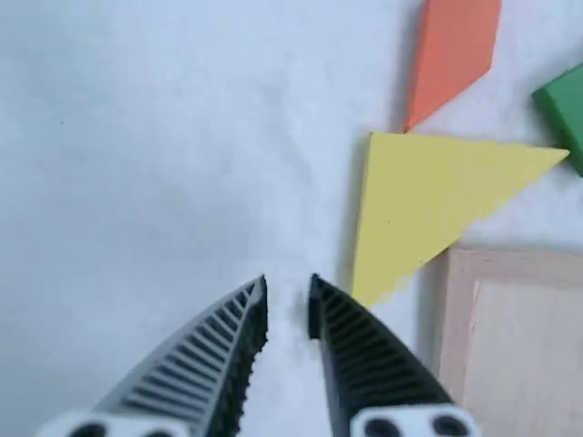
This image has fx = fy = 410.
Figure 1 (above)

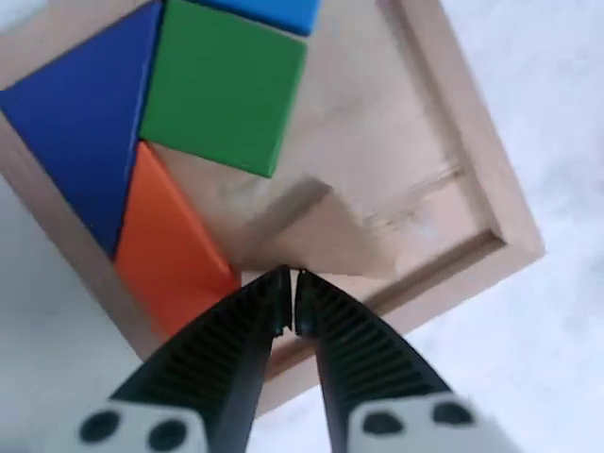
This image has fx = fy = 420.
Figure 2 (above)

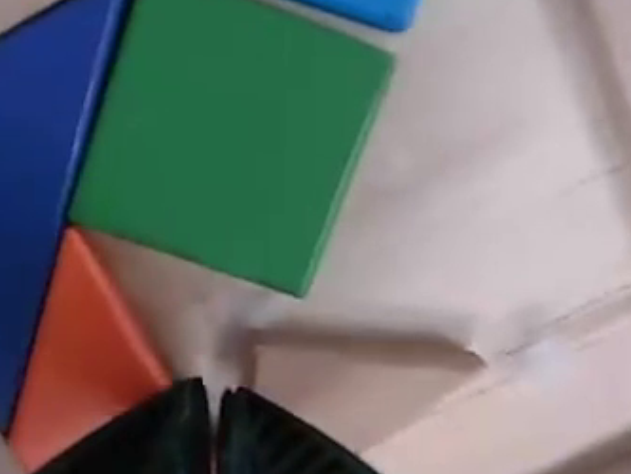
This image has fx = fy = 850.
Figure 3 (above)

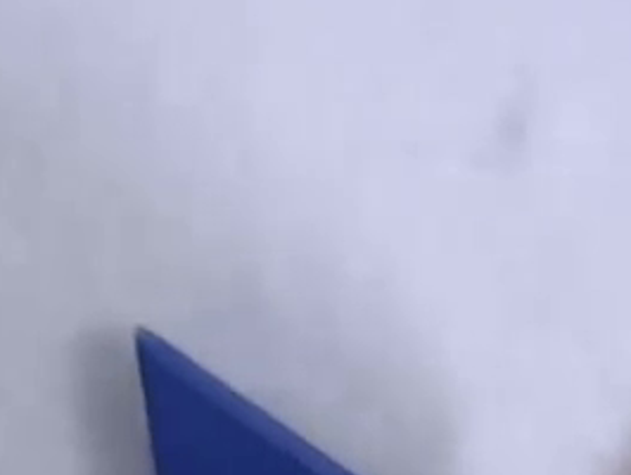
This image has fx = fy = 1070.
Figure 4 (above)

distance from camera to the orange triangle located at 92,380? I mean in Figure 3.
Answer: approx. 12.1 cm
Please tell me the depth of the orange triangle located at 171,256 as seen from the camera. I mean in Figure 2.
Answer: approx. 11.6 cm
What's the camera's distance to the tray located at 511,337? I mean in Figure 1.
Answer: approx. 15.3 cm
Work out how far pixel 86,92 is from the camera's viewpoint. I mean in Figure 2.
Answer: approx. 10.6 cm
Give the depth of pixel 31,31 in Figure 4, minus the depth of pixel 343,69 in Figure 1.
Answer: -3.5 cm
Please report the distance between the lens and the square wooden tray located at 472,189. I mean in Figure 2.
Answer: approx. 12.8 cm
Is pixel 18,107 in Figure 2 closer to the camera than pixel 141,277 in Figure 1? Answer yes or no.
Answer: yes
